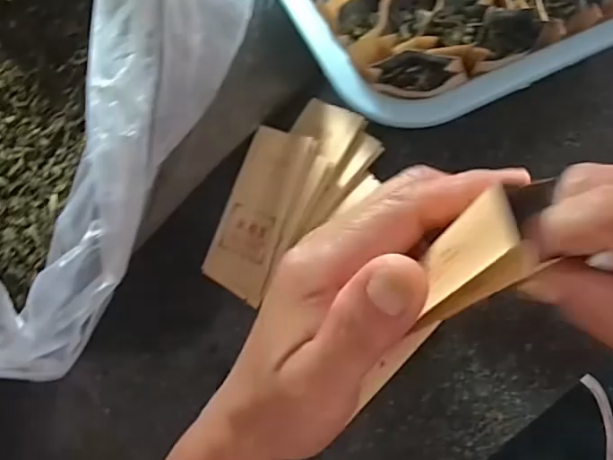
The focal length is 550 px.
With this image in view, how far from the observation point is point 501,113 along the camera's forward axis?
0.37m

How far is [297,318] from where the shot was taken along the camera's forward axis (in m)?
0.19

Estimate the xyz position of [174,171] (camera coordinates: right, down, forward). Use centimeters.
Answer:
(-8.0, -3.5, 32.6)

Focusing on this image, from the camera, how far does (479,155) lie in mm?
369

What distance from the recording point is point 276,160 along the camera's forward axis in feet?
1.24

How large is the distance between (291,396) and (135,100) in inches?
6.84

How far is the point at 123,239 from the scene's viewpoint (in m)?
0.27

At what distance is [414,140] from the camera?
1.267ft

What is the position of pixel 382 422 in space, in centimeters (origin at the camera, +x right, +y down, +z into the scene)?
(4.6, 12.4, 33.7)

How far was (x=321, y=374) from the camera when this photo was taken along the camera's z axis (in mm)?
166

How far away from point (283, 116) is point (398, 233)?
23.2cm

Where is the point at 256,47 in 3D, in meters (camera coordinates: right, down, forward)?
(-0.035, -0.117, 0.343)

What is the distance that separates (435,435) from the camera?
1.075 ft

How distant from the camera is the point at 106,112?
26.7 cm
